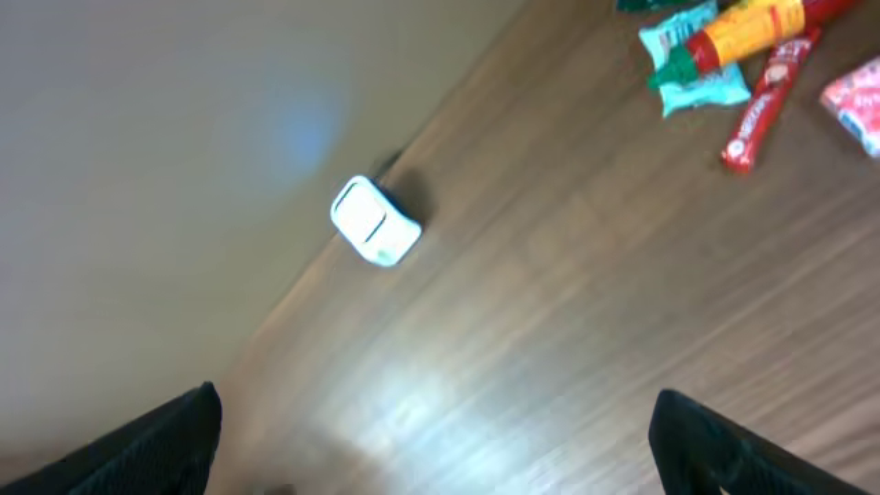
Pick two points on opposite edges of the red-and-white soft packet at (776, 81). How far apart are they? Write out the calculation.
Actual size ≈ 14.8 cm
Edge pixels: (732, 169), (800, 34)
Size in pixels = √((800 - 732)² + (169 - 34)²) = 151 px
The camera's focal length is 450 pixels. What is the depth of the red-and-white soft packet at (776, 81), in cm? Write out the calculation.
Depth = focal length × actual size / size in pixels = 450 × 14.8 / 151 = 44.1 cm
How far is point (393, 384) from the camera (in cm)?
68.7
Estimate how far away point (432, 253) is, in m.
0.69
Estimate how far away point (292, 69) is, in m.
0.59
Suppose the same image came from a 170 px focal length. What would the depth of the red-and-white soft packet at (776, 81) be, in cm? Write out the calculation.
Depth = focal length × actual size / size in pixels = 170 × 14.8 / 151 = 16.7 cm
